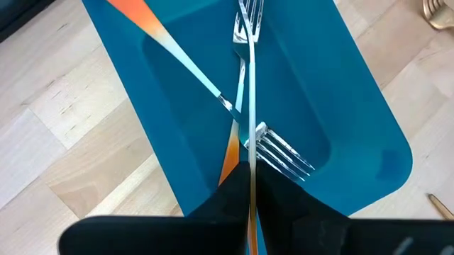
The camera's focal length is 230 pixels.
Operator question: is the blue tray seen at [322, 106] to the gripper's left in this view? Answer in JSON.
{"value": false}
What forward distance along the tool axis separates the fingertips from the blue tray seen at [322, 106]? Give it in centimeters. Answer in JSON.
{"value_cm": 8}
